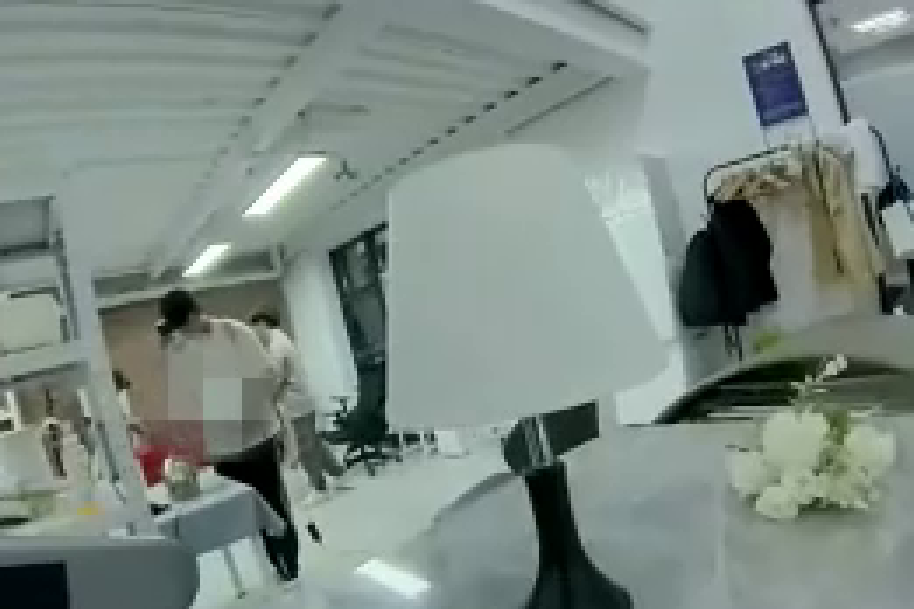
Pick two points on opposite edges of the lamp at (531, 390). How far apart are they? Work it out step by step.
True span ≈ 15.3 cm
Edges: (390, 390), (614, 390)
Span in the image = 614 − 390 = 224 px
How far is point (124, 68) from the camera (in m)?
2.218
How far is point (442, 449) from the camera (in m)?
5.063
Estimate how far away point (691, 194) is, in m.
3.038
